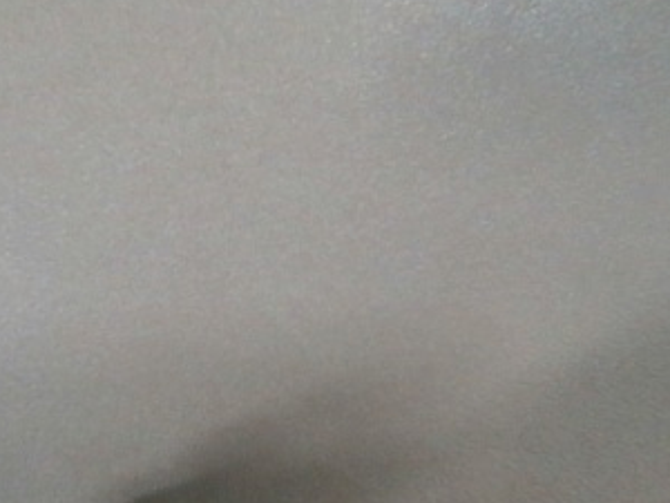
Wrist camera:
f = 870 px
What distance separates the spot at pixel (383, 264) from the camera (centimeters)? Around 16.4 cm.
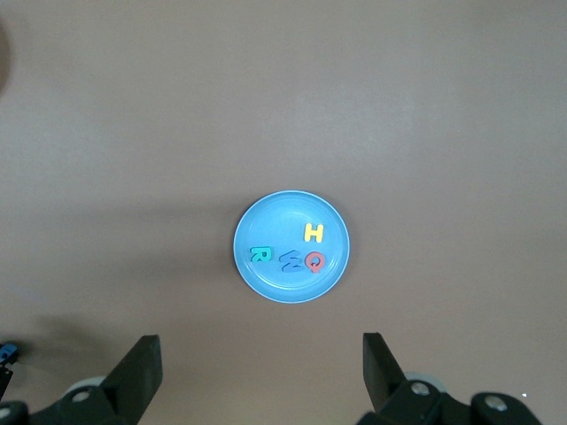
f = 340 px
What distance separates the spot at pixel (87, 17) from the camera (centimeters)? Around 55.0 cm.
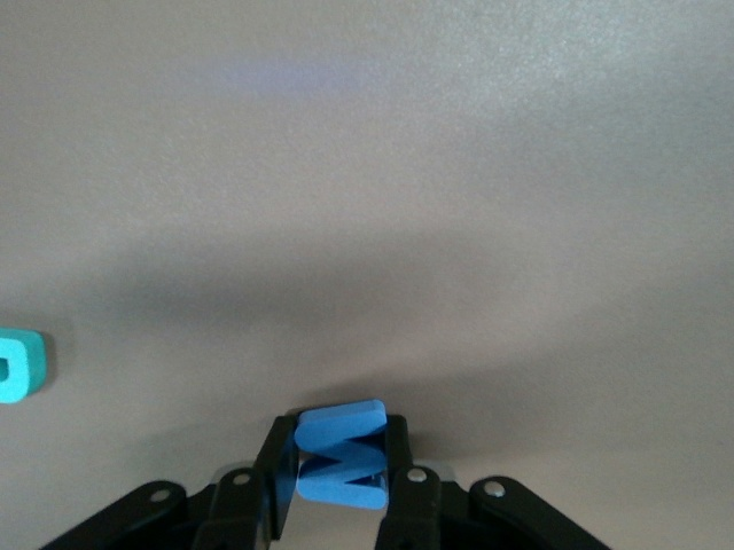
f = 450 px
What distance separates the spot at pixel (695, 339) from the camera (centimeters)? Around 14.4 cm.
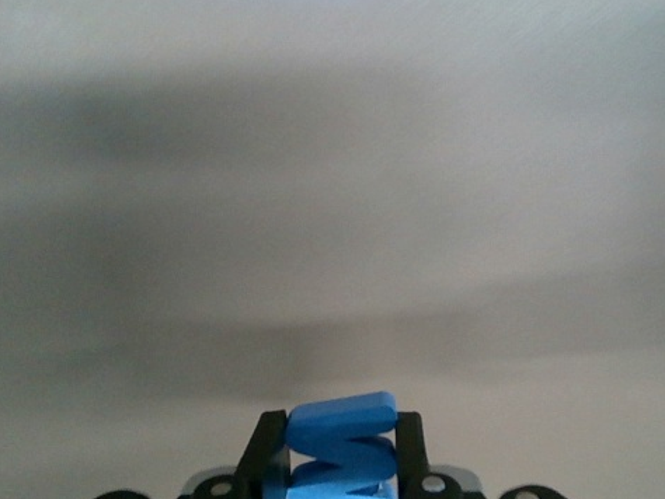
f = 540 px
What distance separates the spot at pixel (511, 150) from the camera (centimeters)? Around 18.8 cm.
